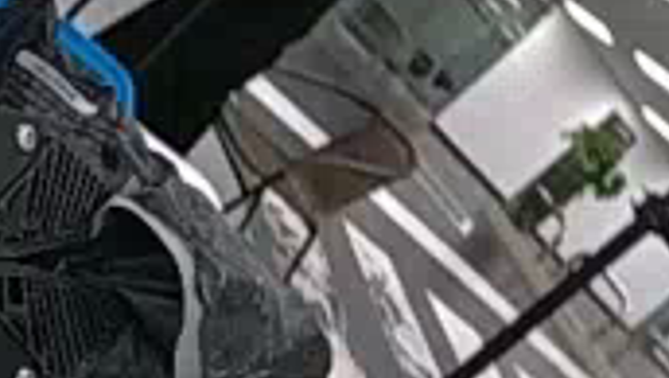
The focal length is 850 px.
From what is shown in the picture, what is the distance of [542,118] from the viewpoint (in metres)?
6.286

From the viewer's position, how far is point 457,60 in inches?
249.56

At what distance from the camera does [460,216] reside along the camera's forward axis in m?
6.322

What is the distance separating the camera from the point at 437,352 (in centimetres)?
419.4

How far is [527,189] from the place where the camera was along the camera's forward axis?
633.3cm

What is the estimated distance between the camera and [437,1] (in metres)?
6.315

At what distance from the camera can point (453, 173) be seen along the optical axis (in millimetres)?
6368
